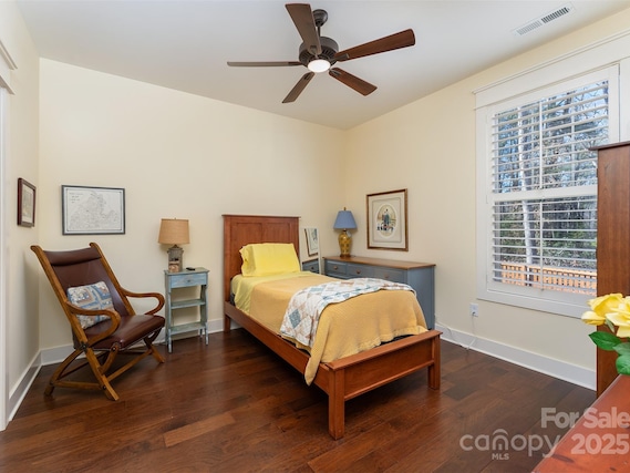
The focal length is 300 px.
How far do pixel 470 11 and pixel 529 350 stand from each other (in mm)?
2779

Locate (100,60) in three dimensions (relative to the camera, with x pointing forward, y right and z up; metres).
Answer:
(2.68, -1.99, 1.63)

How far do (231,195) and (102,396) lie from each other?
7.69 feet

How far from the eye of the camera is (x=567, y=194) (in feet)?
8.19

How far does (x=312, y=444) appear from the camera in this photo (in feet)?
5.63

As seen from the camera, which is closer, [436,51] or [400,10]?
[400,10]

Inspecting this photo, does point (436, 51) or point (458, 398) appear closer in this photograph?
point (458, 398)

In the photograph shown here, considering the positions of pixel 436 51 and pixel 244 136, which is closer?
pixel 436 51

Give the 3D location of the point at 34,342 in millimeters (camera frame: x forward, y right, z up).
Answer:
(2445, -2397, -909)

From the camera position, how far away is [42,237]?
263cm

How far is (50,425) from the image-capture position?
1.78m

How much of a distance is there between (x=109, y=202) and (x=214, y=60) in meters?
1.72

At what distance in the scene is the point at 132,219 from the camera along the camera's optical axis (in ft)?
9.97

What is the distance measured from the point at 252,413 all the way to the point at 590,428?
5.89 feet

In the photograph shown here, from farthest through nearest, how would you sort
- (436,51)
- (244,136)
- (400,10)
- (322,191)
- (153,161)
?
(322,191), (244,136), (153,161), (436,51), (400,10)

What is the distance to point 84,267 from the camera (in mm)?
2556

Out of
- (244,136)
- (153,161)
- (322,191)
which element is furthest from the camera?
(322,191)

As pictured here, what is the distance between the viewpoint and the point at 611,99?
229cm

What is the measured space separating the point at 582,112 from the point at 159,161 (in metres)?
3.83

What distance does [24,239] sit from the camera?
87.5 inches

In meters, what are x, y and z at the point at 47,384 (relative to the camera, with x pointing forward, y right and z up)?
(2.26, -2.11, -1.17)

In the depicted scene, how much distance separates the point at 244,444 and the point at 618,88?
349cm

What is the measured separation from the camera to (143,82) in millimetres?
3099
